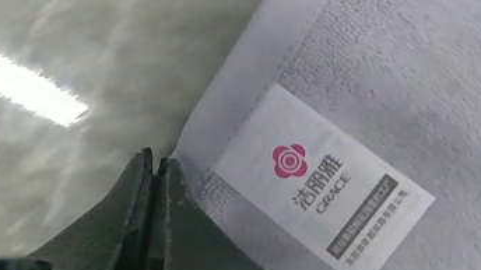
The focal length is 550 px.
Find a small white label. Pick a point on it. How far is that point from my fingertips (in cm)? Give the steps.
Where the fingertips would meet: pixel (159, 169), depth ~ 14.9 cm
Small white label: pixel (309, 176), depth ~ 16.1 cm
Ahead = object depth - fingertip depth = 16.1 - 14.9 = 1.2 cm
Right of the fingertips ~ 4.4 cm
Down from the fingertips ~ 0.4 cm
Distance = sqrt(ahead**2 + right**2 + down**2) = sqrt(1.2**2 + 4.4**2 + 0.4**2) = 4.6 cm
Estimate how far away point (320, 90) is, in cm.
15.8
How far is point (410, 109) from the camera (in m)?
0.158
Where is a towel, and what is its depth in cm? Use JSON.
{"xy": [432, 58], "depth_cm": 15.6}
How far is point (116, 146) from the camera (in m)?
0.173
